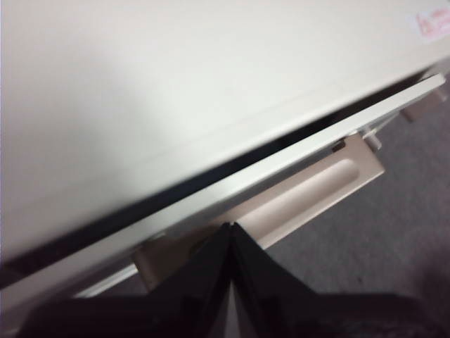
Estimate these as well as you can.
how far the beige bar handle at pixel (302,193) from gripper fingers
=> 1.8 inches.
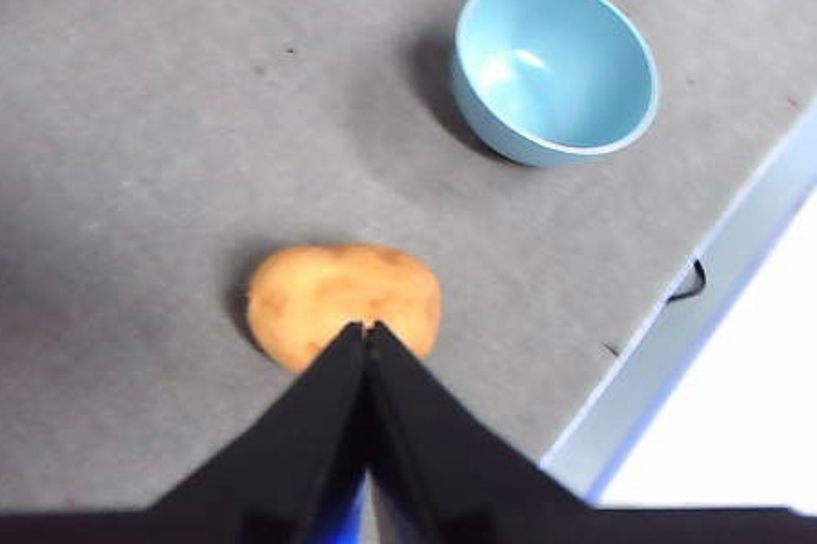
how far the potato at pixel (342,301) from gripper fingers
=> 9.9 inches.
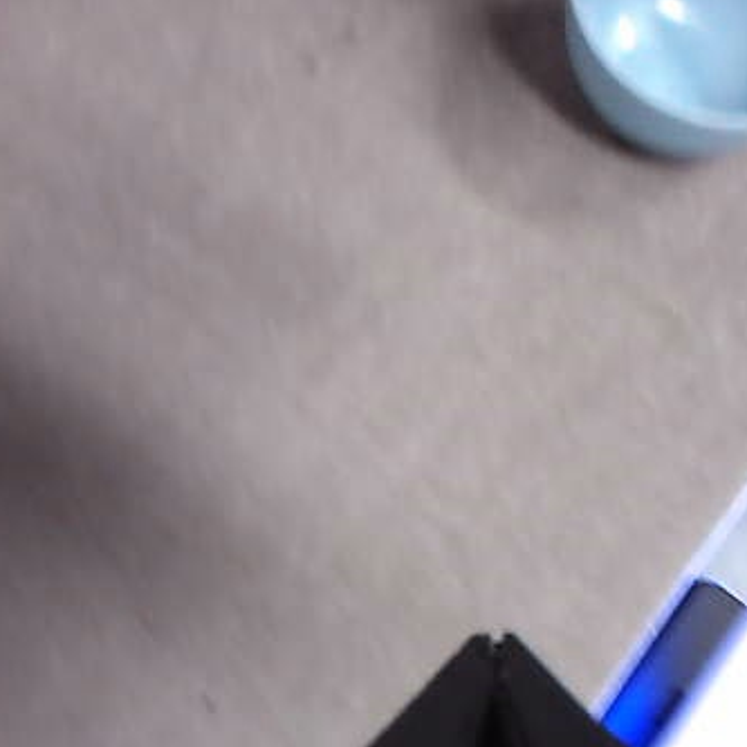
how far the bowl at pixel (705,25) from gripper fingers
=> 17.1 inches.
